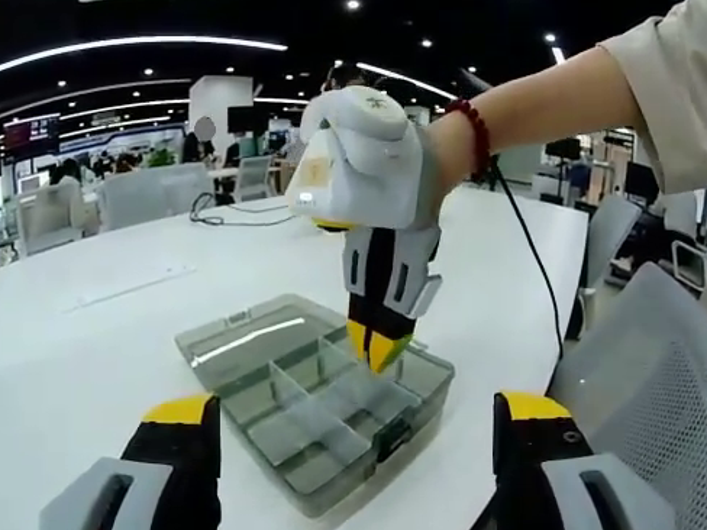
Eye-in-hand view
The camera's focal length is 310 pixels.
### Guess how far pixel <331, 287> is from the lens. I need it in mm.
about 483 mm

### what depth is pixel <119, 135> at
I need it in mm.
about 4418 mm

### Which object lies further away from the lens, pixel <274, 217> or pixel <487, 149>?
pixel <274, 217>

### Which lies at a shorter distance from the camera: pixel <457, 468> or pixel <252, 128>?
pixel <457, 468>

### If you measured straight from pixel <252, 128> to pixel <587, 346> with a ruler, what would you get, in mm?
about 4119 mm

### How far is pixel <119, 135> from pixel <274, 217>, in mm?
about 6206 mm

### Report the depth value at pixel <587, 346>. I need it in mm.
about 253 mm

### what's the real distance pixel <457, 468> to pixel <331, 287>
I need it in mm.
about 340 mm

